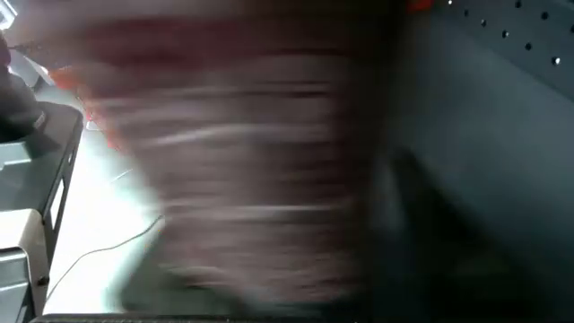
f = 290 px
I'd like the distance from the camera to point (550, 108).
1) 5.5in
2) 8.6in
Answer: 2)
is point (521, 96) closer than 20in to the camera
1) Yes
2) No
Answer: 1)
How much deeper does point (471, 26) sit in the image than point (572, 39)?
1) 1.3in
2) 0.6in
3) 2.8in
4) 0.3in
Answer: 3)
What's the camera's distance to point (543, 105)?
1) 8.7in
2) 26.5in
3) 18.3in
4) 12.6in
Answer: 1)
